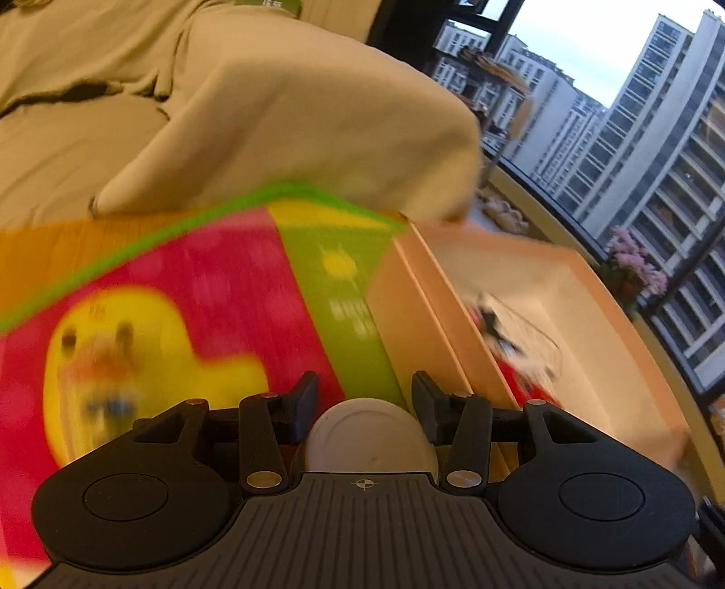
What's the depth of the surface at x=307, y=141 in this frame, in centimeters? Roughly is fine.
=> 24 cm
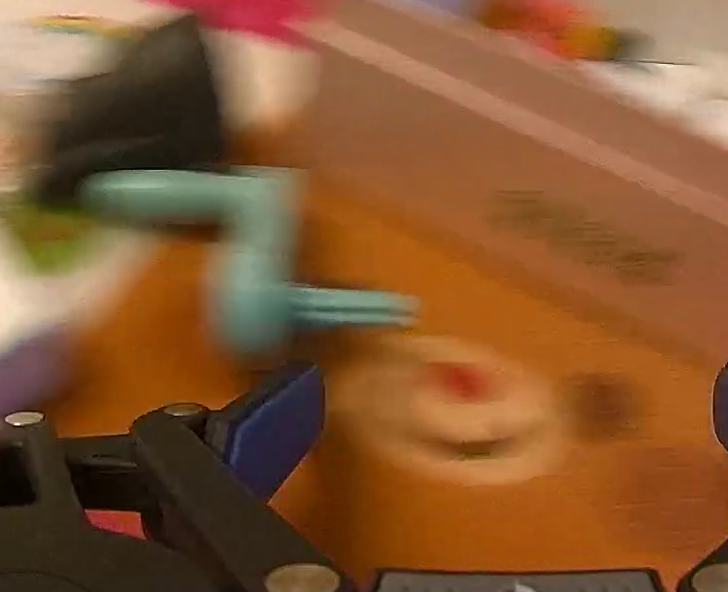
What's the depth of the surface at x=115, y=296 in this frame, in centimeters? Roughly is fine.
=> 19 cm
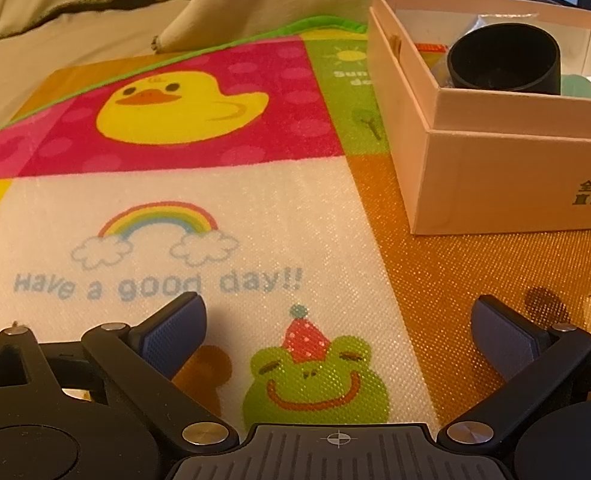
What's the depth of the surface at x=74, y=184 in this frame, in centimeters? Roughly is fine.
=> 23 cm
